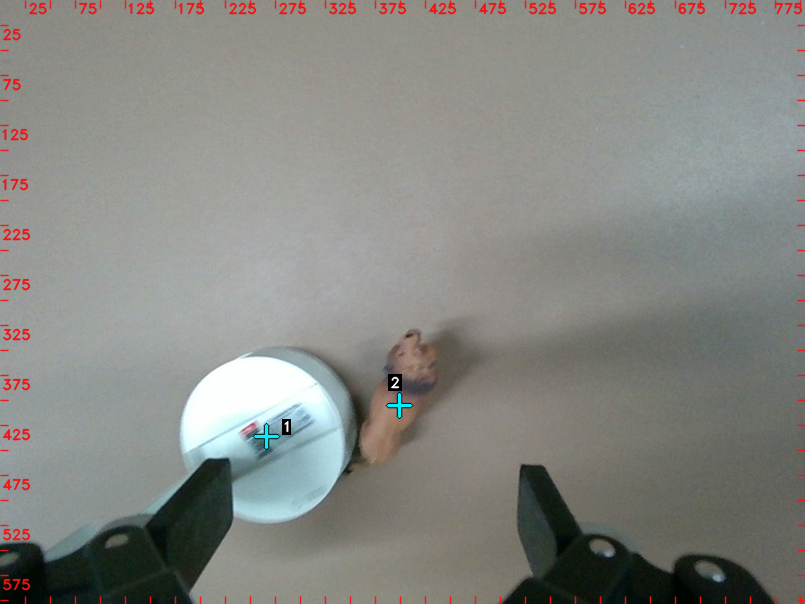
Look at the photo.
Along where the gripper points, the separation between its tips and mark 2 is 12.7 centimetres.
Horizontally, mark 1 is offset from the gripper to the left.
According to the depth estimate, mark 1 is 33.8 centimetres from the camera.
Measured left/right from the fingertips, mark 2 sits 0.6 centimetres right.
